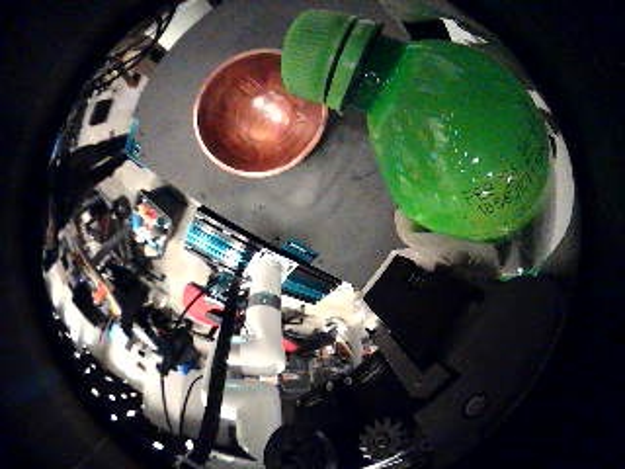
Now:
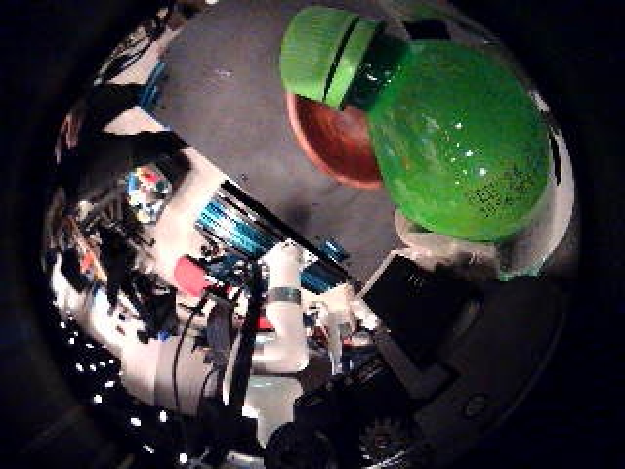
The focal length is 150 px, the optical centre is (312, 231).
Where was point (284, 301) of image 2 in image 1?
[260, 306]
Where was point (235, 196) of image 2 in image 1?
[209, 215]
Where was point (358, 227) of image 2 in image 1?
[313, 222]
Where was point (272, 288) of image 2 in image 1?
[251, 295]
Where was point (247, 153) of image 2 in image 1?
[204, 177]
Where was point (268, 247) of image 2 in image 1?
[250, 259]
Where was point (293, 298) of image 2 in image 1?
[271, 302]
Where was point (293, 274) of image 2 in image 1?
[271, 280]
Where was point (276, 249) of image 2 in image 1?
[254, 259]
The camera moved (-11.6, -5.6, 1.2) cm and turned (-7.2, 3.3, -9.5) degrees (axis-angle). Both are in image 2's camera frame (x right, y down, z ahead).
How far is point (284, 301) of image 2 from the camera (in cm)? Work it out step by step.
In image 1: (260, 306)
Lens distortion: too large to triangulate
Depth by eye ≈ 36.1 cm
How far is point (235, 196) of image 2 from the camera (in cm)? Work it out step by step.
In image 1: (209, 215)
Lens distortion: too large to triangulate
Depth by eye ≈ 35.4 cm
